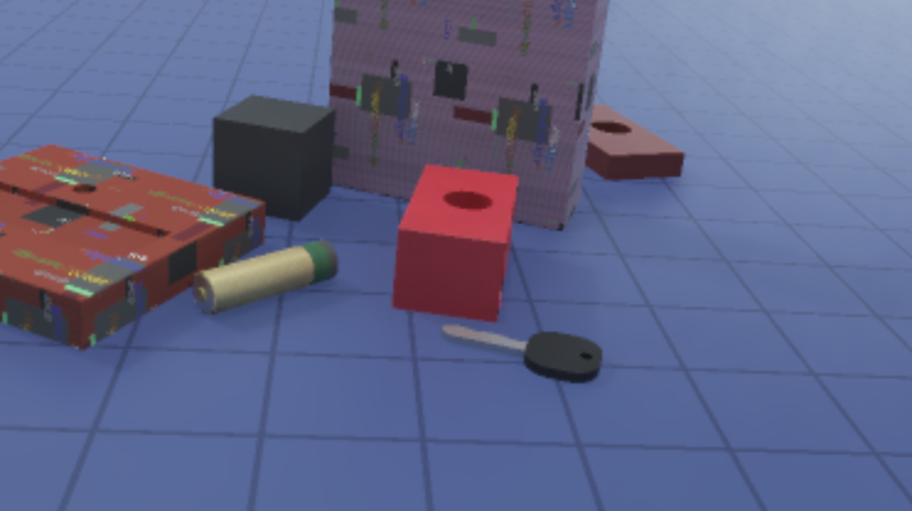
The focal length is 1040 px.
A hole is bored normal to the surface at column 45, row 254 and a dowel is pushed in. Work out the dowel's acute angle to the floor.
Around 88°
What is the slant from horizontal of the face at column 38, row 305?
Around 90°
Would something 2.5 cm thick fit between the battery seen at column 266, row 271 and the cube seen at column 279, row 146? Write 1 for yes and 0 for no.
1
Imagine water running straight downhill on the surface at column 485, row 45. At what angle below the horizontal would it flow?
Around 90°
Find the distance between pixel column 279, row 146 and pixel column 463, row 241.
Around 10.2 cm
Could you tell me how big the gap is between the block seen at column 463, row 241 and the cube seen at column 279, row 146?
Around 4.8 cm
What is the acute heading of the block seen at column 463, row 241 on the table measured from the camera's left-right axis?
Around 83°
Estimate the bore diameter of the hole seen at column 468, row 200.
Around 1.8 cm
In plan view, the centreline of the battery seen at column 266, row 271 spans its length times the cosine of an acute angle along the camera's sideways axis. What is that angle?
Around 44°
